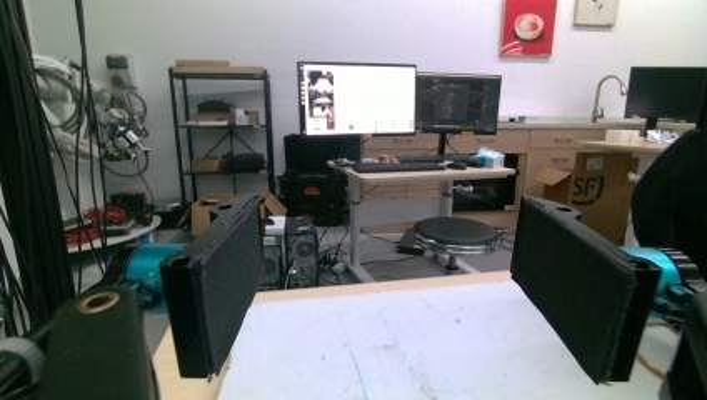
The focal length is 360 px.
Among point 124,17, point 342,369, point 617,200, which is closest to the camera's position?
point 342,369

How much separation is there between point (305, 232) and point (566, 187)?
1.827m

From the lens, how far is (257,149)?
3.176 m

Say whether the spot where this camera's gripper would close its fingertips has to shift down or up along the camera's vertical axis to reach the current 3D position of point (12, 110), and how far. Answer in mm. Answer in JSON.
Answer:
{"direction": "up", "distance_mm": 222}

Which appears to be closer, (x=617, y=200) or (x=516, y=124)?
(x=617, y=200)

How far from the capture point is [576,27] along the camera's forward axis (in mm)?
3249

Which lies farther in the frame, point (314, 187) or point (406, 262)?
point (314, 187)

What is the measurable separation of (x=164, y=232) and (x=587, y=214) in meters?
3.101

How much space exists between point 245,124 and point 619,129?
9.591 ft

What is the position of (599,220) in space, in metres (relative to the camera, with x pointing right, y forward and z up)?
(1.692, 2.478, -0.146)

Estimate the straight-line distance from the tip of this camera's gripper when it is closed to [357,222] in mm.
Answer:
1847

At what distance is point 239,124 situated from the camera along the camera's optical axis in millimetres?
2833

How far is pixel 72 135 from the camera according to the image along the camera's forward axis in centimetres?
217.4

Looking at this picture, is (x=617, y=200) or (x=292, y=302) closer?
(x=292, y=302)

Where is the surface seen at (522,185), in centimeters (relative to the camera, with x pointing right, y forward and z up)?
(134.2, 287.1, 11.0)

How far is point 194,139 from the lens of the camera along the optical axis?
309.0cm

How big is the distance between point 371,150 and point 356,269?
99.0 cm

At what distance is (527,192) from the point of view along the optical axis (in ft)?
9.469

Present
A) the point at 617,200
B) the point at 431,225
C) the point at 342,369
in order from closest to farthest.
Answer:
1. the point at 342,369
2. the point at 431,225
3. the point at 617,200

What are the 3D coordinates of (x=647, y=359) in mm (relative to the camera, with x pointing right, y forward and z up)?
(312, 382, -170)

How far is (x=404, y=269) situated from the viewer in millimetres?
2138

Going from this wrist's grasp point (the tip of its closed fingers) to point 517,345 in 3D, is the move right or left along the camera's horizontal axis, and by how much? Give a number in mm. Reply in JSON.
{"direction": "right", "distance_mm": 176}

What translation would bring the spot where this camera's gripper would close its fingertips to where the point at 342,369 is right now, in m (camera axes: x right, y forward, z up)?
(-0.021, 0.255, -0.166)

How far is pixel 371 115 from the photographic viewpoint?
1840 millimetres

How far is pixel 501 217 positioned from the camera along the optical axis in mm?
2890

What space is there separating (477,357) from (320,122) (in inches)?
60.26

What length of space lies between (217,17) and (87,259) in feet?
6.593
